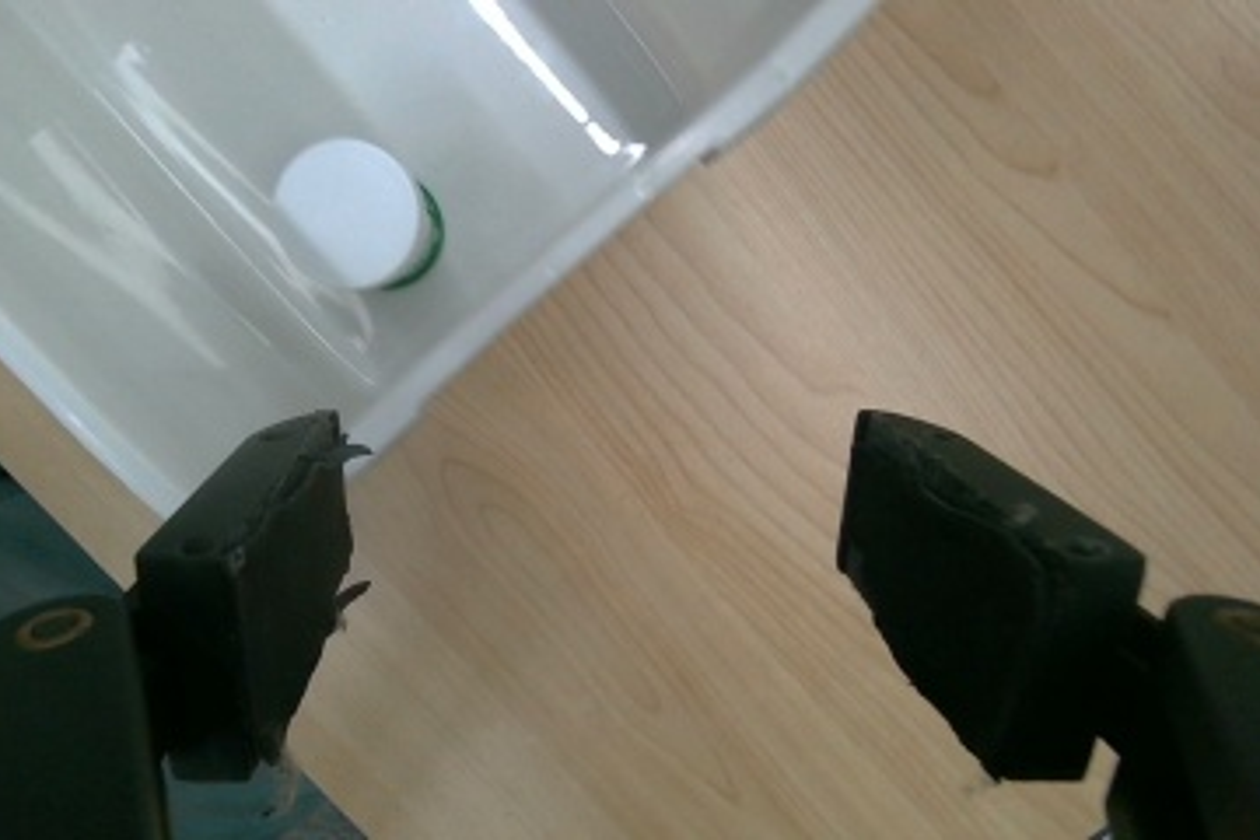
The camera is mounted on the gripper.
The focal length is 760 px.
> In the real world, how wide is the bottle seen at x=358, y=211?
3.5cm
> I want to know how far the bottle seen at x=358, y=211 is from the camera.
20.9cm
